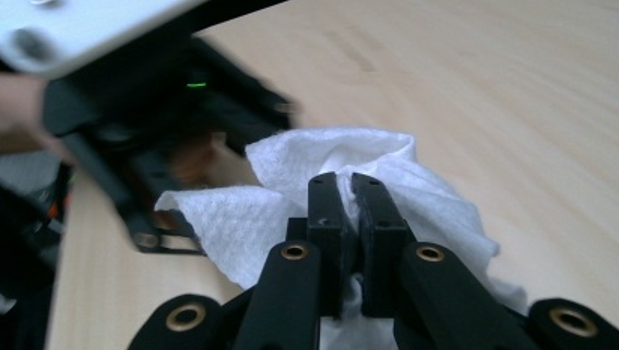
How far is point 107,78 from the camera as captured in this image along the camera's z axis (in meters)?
0.114

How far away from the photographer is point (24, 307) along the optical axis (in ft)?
1.010

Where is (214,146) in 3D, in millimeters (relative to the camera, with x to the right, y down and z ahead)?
(-55, -16, 188)

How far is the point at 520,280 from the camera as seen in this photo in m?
0.157

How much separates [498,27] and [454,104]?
12.4 centimetres

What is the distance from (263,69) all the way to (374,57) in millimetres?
107

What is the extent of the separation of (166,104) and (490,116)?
21.2cm

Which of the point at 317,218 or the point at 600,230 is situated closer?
the point at 317,218

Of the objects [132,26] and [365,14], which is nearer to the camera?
[132,26]

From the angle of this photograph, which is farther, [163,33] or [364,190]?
[163,33]

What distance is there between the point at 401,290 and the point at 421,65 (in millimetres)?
260

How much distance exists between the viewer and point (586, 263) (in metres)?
0.158

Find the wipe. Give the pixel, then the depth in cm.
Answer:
(434, 211), 9.2 cm

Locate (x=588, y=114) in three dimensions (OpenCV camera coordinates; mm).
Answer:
(188, -41, 218)

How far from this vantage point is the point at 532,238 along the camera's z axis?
0.170 m

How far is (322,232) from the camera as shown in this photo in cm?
7.0

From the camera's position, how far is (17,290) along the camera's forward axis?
365 millimetres

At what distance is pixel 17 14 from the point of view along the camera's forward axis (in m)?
0.084
